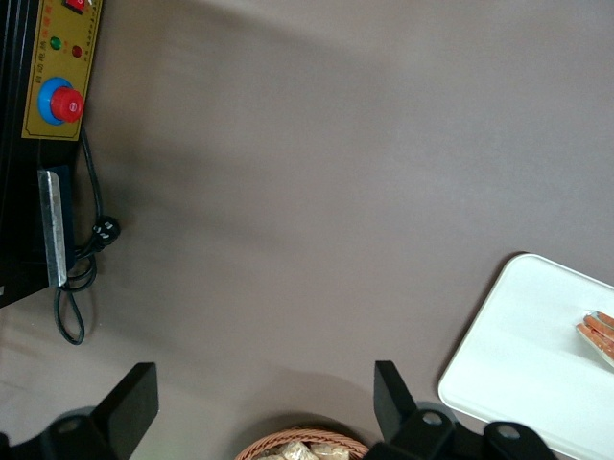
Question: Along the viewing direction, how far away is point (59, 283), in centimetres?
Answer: It's about 47.0 cm away.

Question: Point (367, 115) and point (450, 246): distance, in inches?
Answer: Looks like 8.2 in.

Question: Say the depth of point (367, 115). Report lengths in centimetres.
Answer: The camera is 47.9 cm from point (367, 115).

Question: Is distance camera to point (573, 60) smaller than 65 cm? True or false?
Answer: True.

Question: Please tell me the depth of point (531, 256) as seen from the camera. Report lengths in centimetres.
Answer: 49.5 cm.

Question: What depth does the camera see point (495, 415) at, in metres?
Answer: It's about 0.564 m away.

